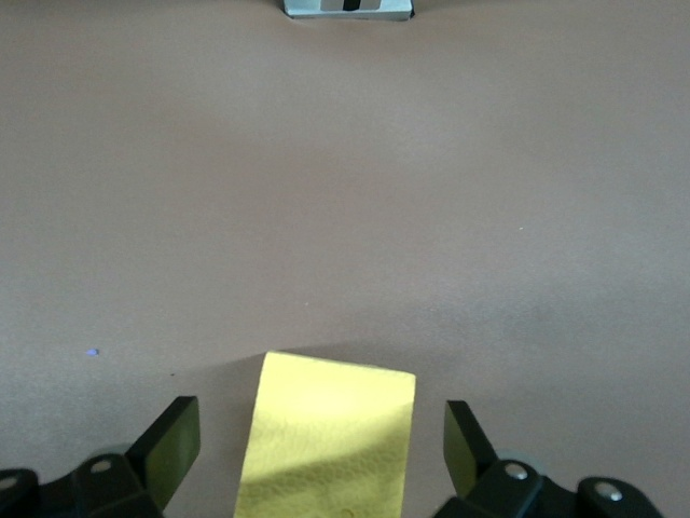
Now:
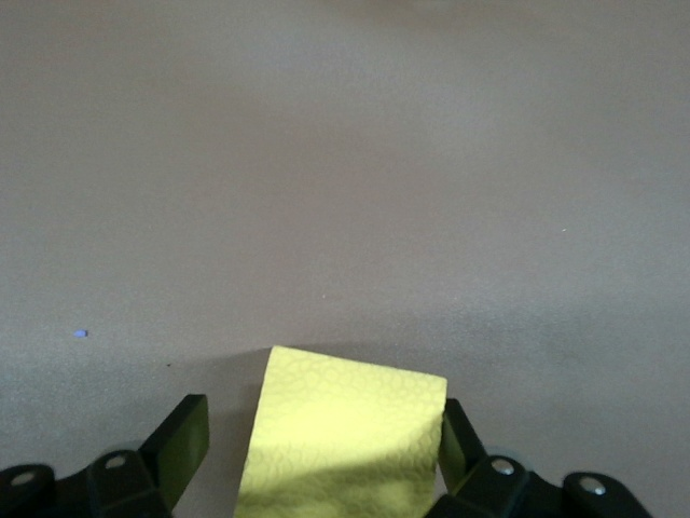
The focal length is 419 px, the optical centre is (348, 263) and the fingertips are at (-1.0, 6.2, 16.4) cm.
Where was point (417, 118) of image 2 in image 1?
[382, 136]
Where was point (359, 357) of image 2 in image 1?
[341, 357]
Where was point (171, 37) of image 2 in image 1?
[154, 78]
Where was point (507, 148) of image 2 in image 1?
[465, 157]
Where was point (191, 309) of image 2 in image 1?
[189, 323]
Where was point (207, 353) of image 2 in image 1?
[206, 362]
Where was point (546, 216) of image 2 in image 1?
[503, 217]
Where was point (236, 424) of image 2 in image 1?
[236, 425]
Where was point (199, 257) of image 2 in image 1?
[193, 276]
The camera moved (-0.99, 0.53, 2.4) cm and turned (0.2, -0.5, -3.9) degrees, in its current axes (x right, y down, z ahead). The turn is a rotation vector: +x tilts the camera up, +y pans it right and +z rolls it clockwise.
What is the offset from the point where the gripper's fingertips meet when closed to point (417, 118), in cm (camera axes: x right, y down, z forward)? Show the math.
Match in image 1: (382, 136)
Lens distortion: small
Without the rotation = (382, 136) rotated by (-0.2, 0.5, 3.9) degrees = (394, 140)
Disparity in x = 394 - 417 = -23 px
Pixels from centre = 394 - 348 = 46 px
Depth = (focal length · move right - pixels from centre · move ahead) / disparity = (419 · (-0.99) - 46 · 2.4) / (-23) = (-414.81 - 110.4) / (-23) = -525.21 / (-23) = 22.8 cm
Right of the camera = (x - centre x) · depth / focal length = (417 - 348) · 22.8 / 419 = 3.8 cm
Down from the camera = (y - centre y) · depth / focal length = (118 - 263) · 22.8 / 419 = -7.9 cm
Offset = (right, down, depth) - fingertips = (3.8, -7.9, 22.8) - (-1.0, 6.2, 16.4) = (4.8, -14.1, 6.4) cm
Between the fingers? no
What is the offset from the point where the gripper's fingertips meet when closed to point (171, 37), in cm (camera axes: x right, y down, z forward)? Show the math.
Match in image 1: (154, 78)
Lens distortion: small
Without the rotation = (154, 78) rotated by (-0.2, 0.5, 3.9) degrees = (172, 68)
Disparity in y = 68 - 37 = 31 px
Pixels from centre = 68 - 263 = -195 px
Depth = (focal length · move down - pixels from centre · move ahead) / disparity = (419 · 0.53 - (-195) · 2.4) / 31 = (222.07 - (-468)) / 31 = 690.07 / 31 = 22.3 cm
Right of the camera ≈ -9.5 cm
Down from the camera ≈ -12.2 cm
Offset = (right, down, depth) - fingertips = (-9.5, -12.2, 22.3) - (-1.0, 6.2, 16.4) = (-8.5, -18.4, 5.9) cm
Between the fingers? no
